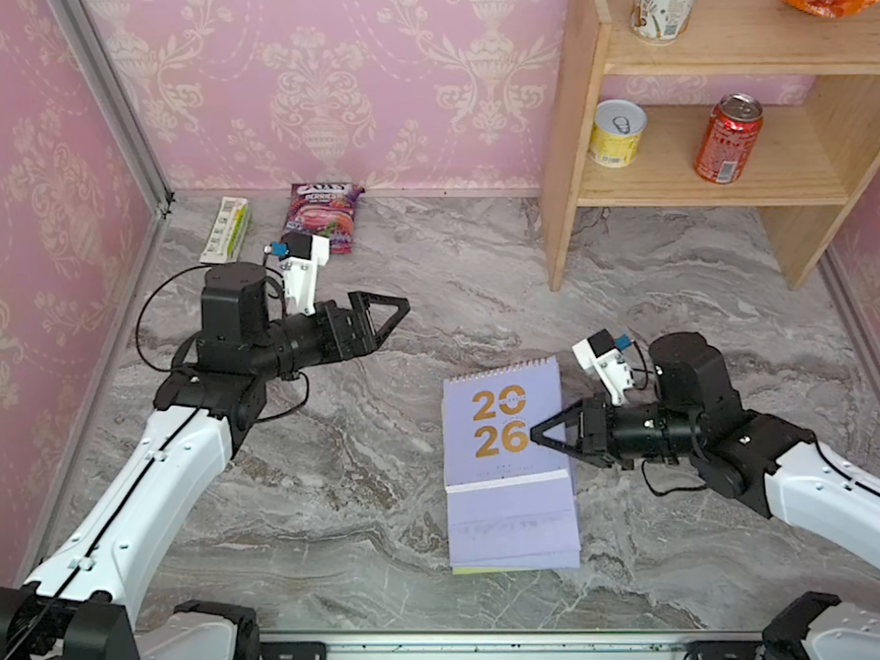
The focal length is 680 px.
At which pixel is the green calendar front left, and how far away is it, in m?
(456, 570), 0.828 m
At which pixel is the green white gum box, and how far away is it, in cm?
(222, 243), 110.4 cm
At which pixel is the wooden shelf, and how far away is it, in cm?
(668, 177), 95.6 cm
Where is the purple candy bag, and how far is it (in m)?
(335, 221), 1.147 m
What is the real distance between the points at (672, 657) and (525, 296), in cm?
52.3
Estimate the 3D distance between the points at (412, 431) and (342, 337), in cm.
29.6
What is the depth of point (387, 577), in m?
0.83
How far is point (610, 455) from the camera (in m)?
0.70
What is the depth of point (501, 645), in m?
0.79
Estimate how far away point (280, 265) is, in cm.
74.1
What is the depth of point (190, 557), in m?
0.84
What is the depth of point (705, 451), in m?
0.64
